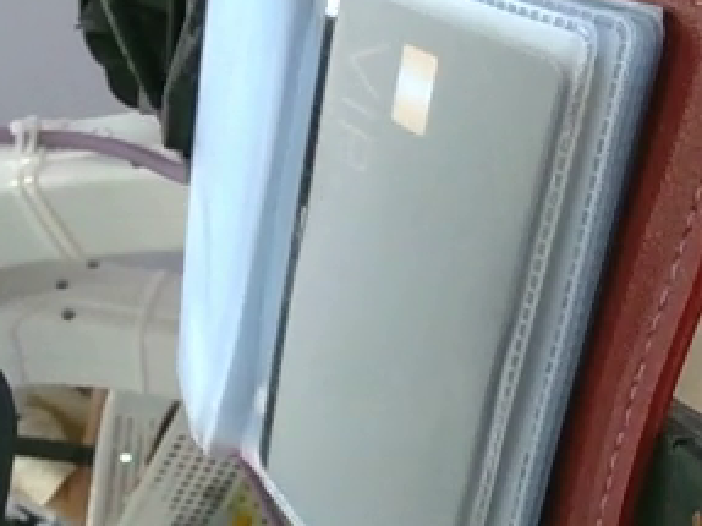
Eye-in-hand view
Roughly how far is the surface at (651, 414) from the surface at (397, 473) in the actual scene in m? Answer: 0.039m.
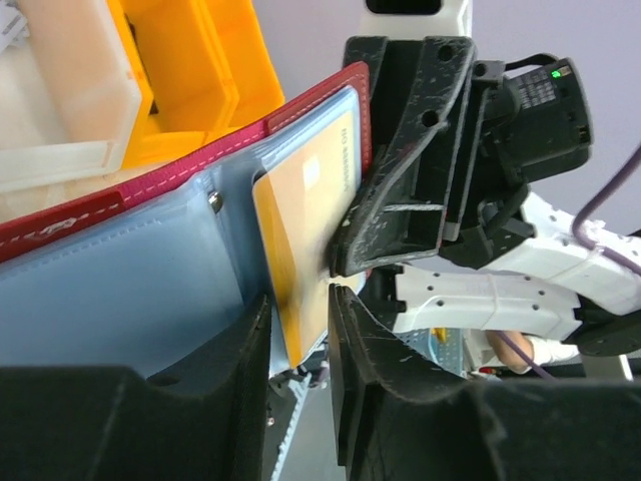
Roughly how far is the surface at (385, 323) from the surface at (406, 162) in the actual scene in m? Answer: 0.310m.
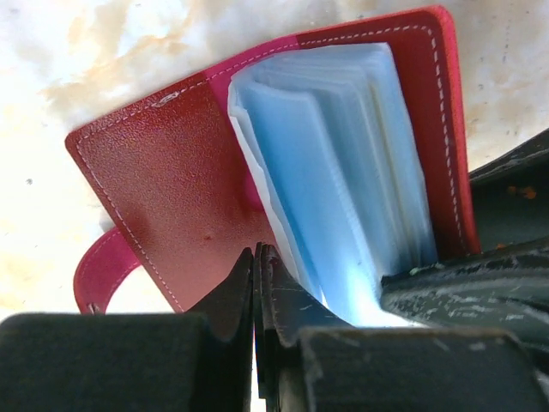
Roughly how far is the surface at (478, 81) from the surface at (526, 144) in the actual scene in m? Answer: 0.062m.
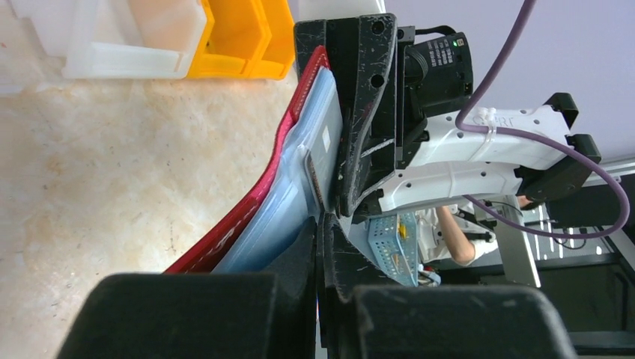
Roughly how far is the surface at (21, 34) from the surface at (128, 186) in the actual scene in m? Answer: 0.134m.
